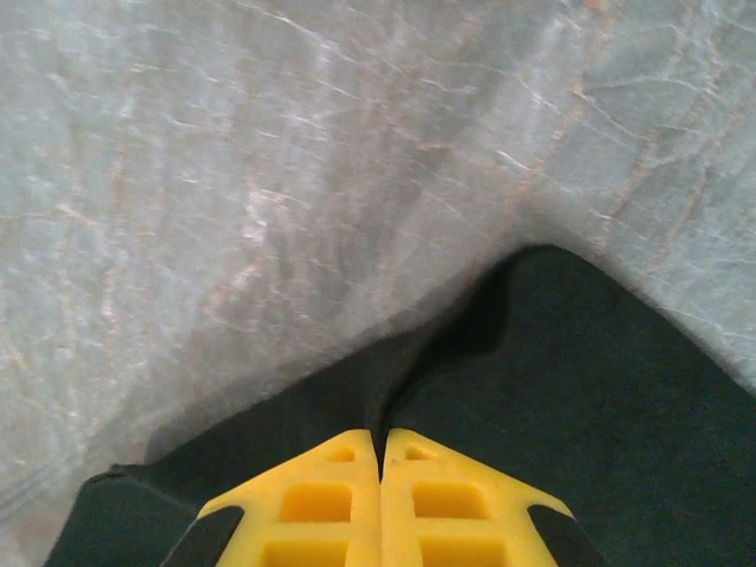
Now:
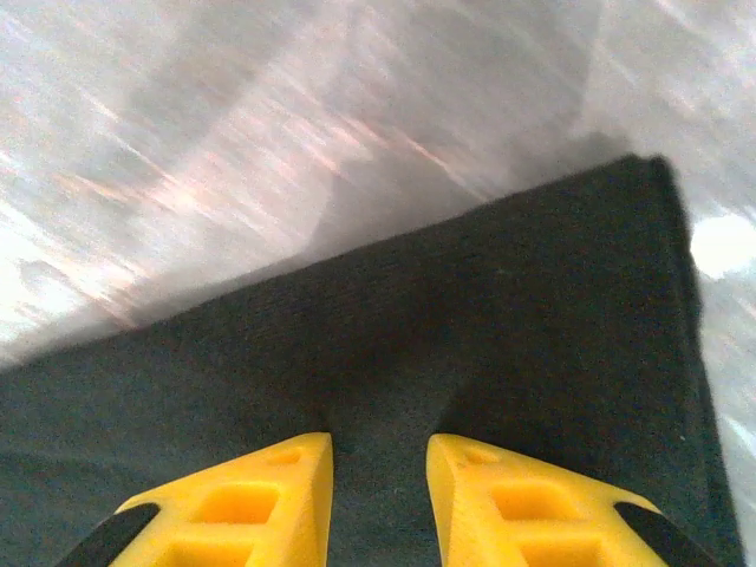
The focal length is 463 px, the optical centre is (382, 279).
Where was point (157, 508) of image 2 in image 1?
on the gripper
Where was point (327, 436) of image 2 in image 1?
on the gripper
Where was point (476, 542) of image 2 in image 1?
on the gripper
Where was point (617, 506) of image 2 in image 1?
on the gripper
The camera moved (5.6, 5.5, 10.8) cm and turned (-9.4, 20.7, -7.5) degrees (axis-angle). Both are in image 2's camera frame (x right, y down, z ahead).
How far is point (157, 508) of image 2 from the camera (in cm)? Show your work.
Same point in image 1: it moves with the camera, so can't triangulate
Depth by eye ≈ 6.3 cm
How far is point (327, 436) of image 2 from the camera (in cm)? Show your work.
Same point in image 1: it moves with the camera, so can't triangulate
Depth by eye ≈ 8.7 cm
